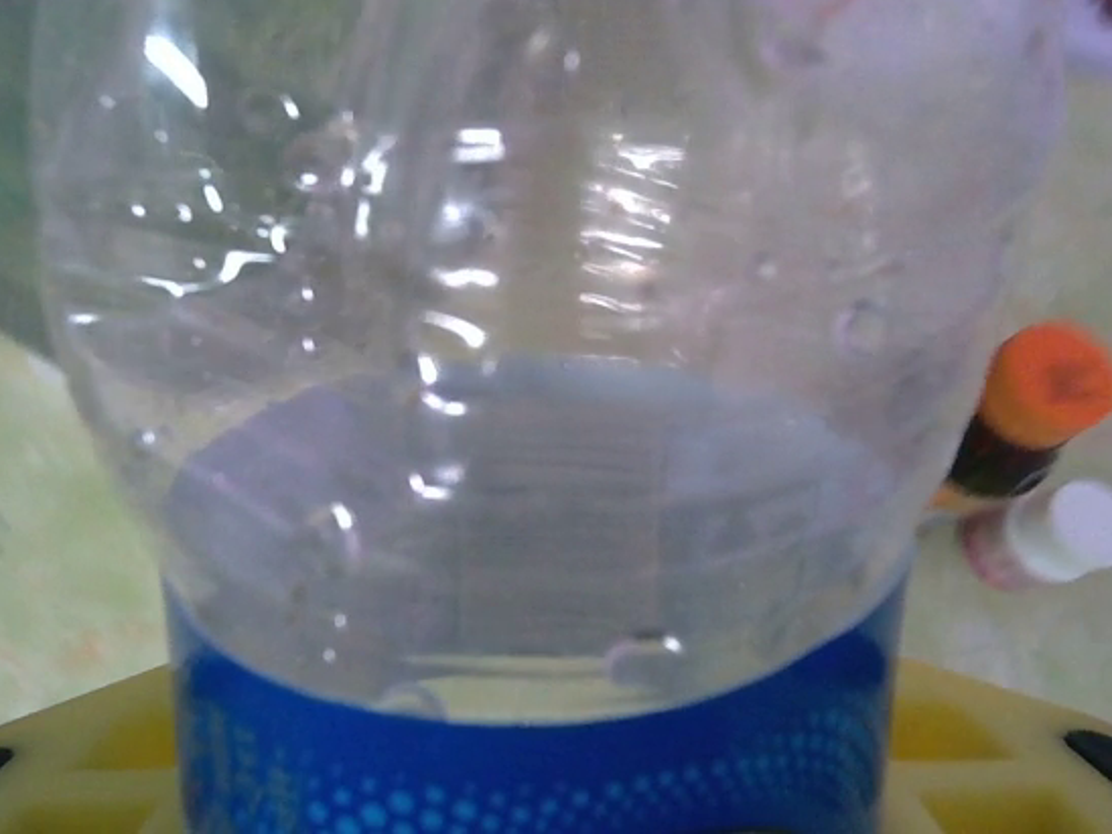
### If the camera were level and pointing due north, would the orange cap near column 1054, row 382 be toward the west or east?
East.

### In standard image coordinates, where y grows downward, which of the orange cap near column 1054, row 382 or the white cap near column 1080, row 530 has the larger y value?
The white cap.

### If y coordinates were measured upward from the bottom edge of the photo, which of the orange cap near column 1054, row 382 or the white cap near column 1080, row 530 would have the smaller y?
The white cap.

### Would swinging the camera right bring the orange cap near column 1054, row 382 closer to the middle of the image?
Yes.

